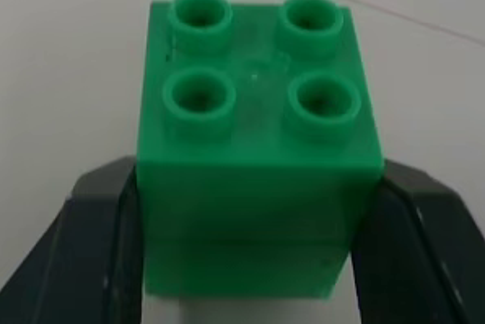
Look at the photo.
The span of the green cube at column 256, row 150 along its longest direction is 4cm.
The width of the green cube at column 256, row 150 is 3cm.
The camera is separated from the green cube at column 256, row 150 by 8cm.
